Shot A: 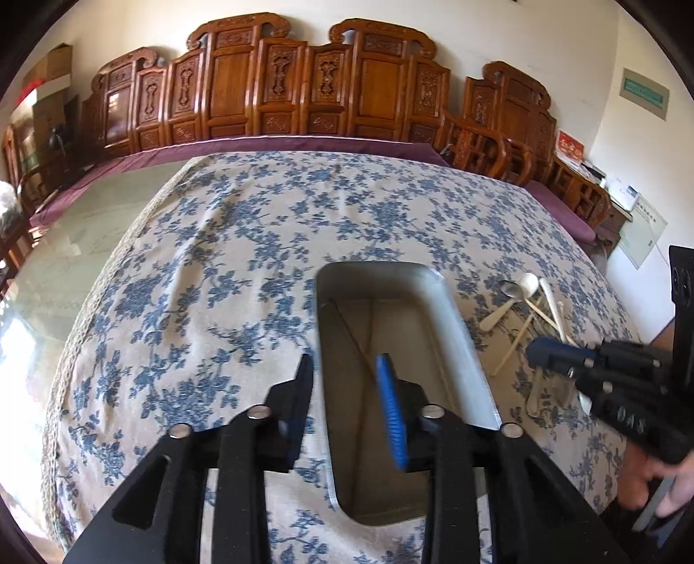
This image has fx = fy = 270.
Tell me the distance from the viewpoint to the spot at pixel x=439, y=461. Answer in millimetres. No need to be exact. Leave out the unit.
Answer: 59
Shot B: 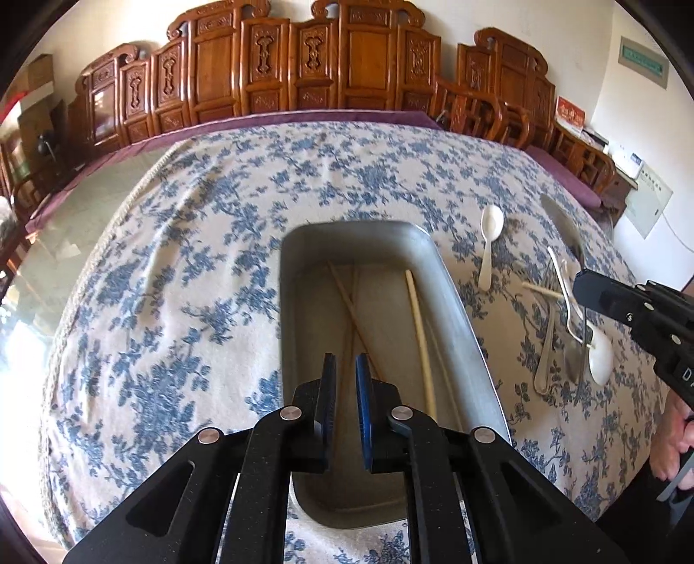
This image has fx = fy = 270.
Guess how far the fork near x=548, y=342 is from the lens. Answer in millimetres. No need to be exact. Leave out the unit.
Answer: 215
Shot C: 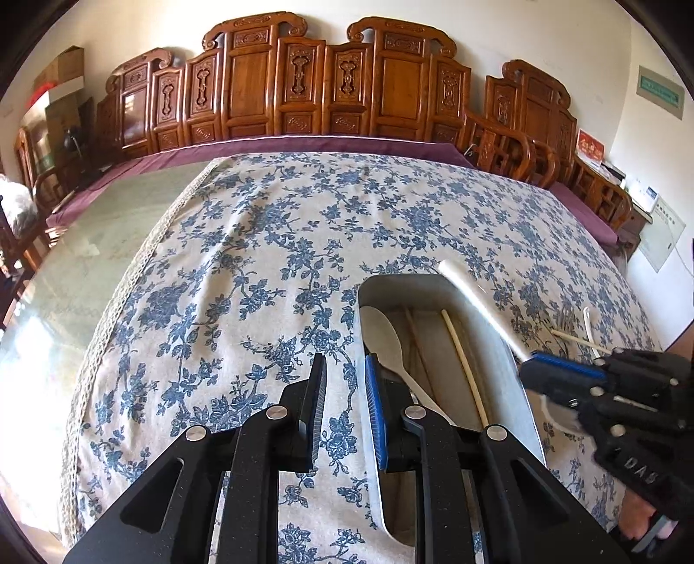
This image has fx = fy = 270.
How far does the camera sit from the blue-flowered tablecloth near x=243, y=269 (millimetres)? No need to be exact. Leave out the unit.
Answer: 298
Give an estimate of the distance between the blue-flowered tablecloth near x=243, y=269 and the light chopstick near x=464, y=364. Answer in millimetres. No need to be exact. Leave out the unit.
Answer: 261
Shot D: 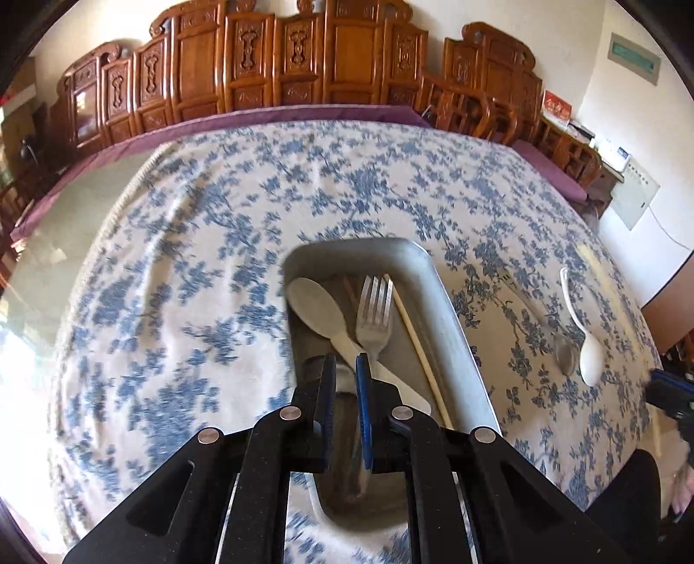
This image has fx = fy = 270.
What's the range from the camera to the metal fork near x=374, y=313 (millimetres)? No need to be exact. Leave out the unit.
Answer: 225
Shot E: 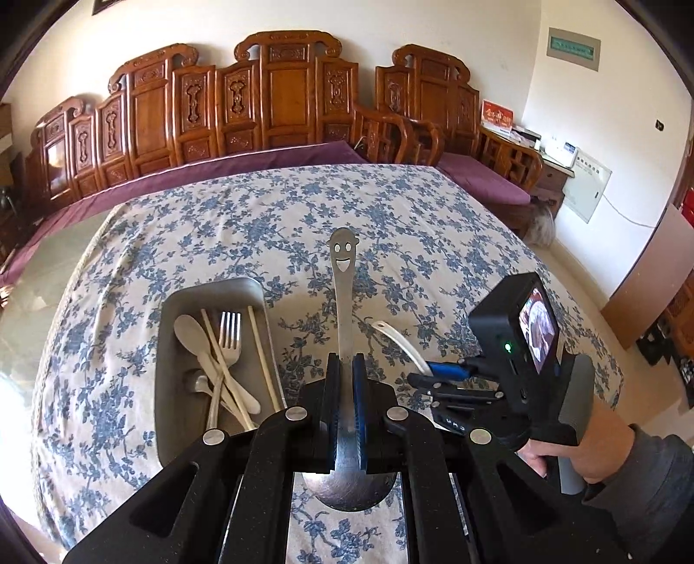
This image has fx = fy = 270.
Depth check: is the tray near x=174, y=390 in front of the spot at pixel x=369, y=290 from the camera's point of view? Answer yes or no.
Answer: yes
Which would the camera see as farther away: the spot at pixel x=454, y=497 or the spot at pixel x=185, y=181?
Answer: spot at pixel x=185, y=181
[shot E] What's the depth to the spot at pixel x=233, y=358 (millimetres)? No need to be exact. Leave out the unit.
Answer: 260
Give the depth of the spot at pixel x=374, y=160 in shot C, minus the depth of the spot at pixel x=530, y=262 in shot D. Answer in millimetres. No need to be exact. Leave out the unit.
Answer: 242
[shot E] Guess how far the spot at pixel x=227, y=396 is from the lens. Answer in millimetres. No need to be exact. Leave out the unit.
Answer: 230
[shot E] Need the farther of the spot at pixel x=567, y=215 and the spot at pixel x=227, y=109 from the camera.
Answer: spot at pixel x=567, y=215
